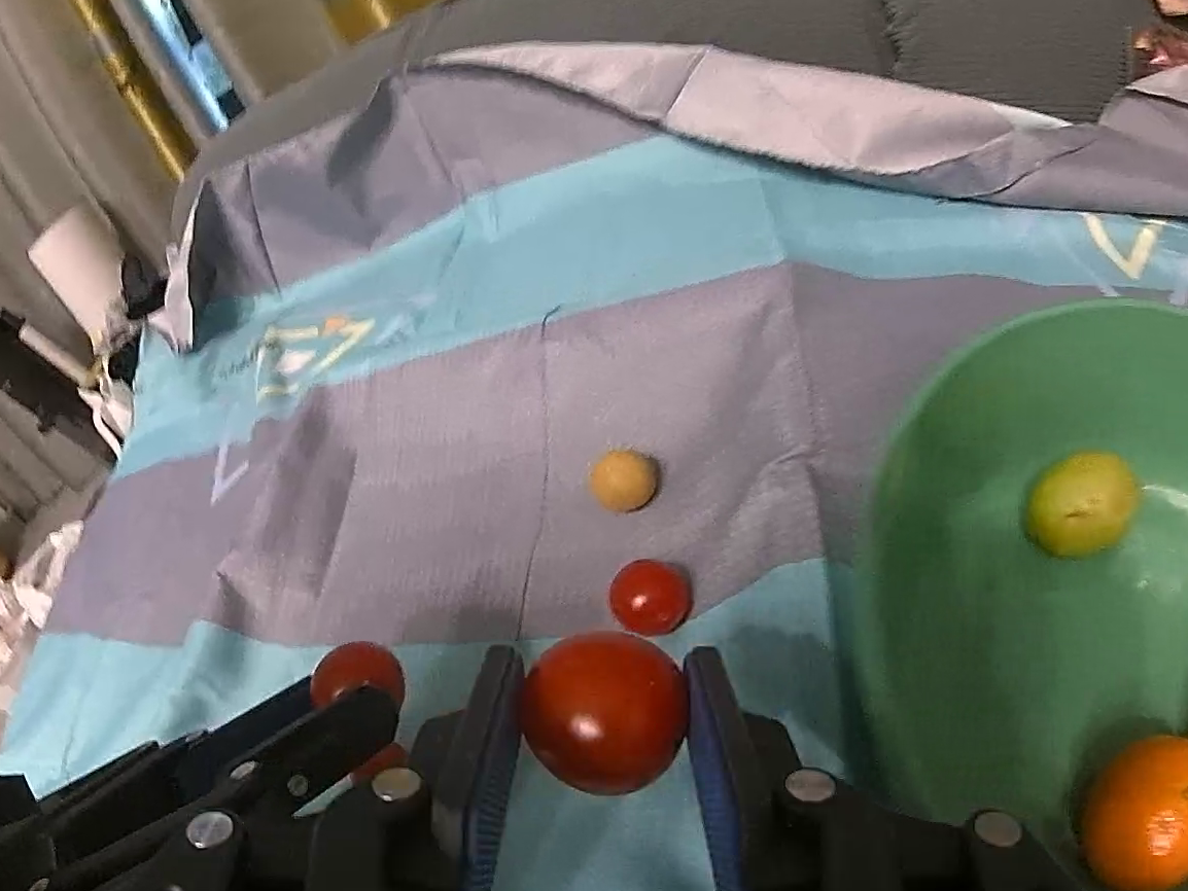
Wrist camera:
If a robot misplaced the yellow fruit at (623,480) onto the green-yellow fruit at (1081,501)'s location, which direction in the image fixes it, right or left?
left

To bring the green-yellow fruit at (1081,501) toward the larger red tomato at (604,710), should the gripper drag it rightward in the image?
no

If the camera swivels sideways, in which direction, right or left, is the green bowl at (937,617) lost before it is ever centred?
left

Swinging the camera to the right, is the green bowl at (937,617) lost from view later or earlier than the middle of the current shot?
later

